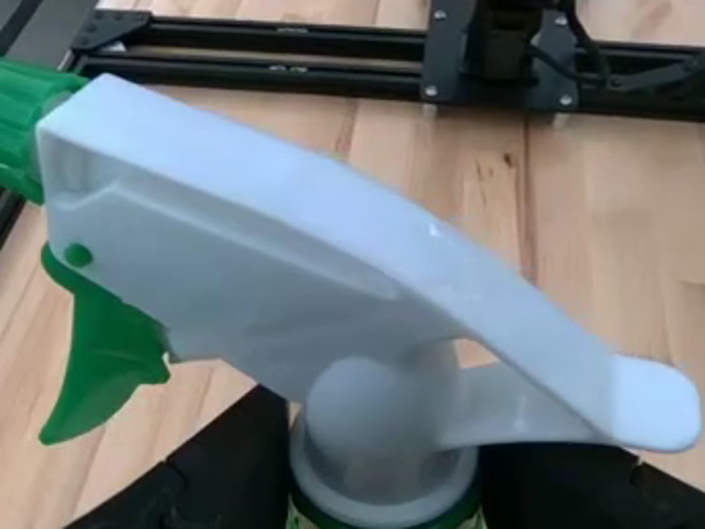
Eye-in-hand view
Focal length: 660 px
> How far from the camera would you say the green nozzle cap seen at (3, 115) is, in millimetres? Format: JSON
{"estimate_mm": 72}
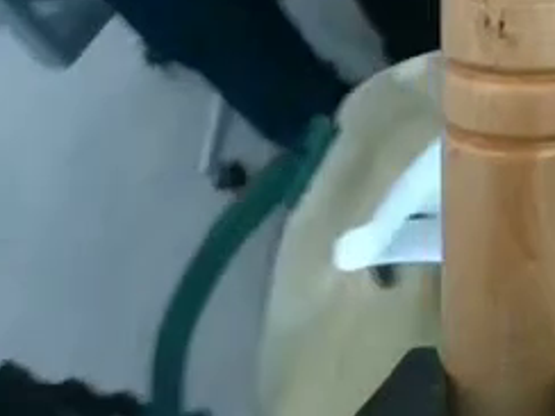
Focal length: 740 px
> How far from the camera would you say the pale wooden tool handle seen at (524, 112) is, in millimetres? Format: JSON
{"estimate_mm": 75}
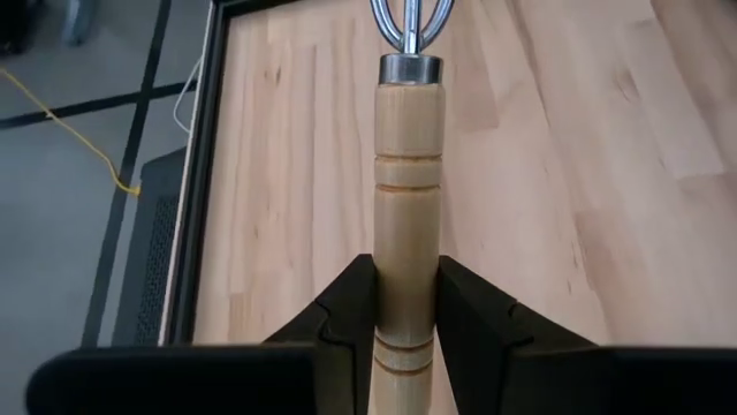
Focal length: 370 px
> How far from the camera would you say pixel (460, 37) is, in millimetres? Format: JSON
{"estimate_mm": 451}
